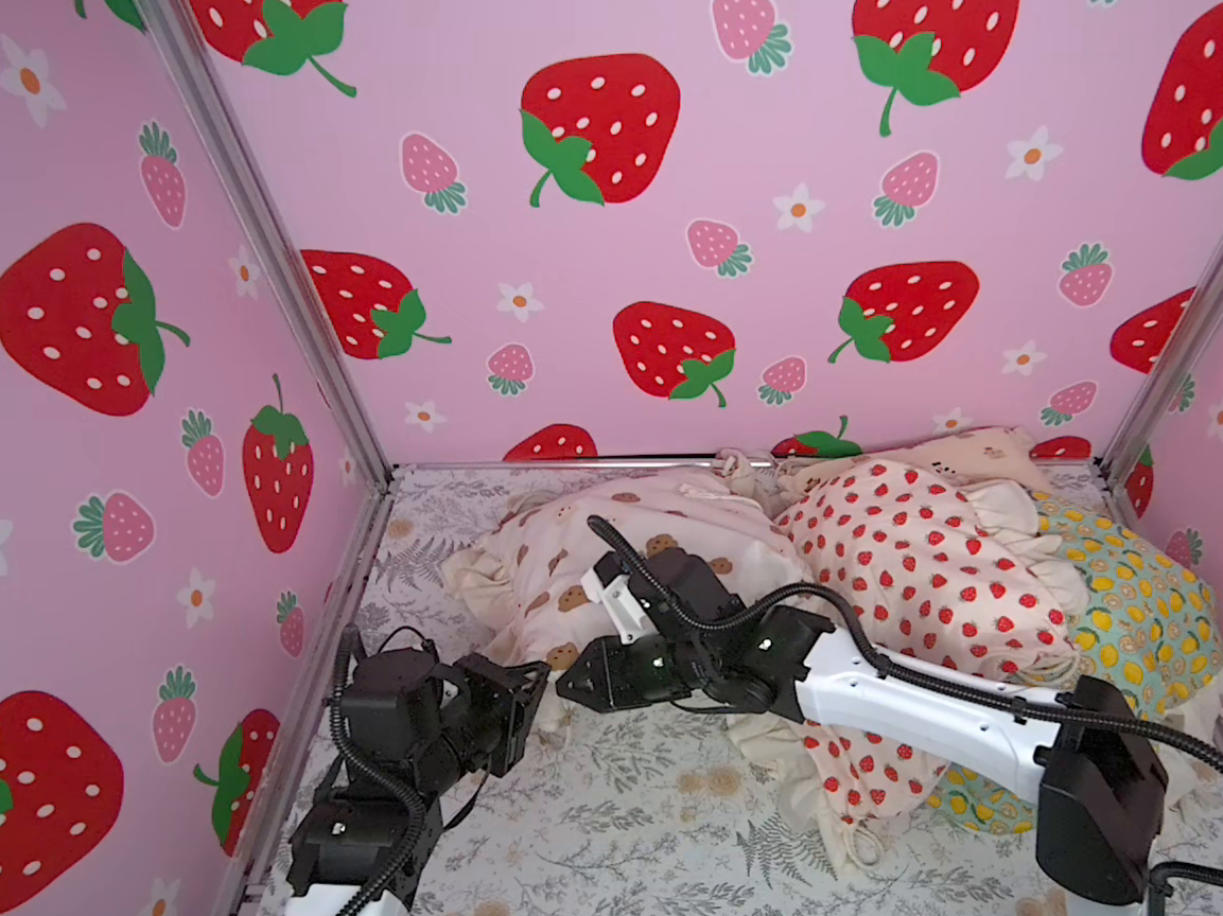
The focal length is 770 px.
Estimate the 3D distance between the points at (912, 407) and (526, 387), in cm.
59.7
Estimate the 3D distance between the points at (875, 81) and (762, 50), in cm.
12.8
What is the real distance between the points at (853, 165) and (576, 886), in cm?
88.6
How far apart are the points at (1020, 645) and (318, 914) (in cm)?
63.0
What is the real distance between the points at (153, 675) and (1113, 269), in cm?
123.1
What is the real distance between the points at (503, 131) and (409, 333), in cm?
32.5
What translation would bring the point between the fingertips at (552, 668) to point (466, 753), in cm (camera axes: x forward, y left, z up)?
-13.4, 4.2, -4.7
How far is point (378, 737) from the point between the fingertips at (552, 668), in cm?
22.8
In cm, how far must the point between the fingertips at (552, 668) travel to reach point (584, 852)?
24.5
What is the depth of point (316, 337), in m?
1.05
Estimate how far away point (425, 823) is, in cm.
54.6
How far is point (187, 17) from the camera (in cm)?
77.7
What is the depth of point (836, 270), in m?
1.04
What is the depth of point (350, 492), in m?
1.21
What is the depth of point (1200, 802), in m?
0.89
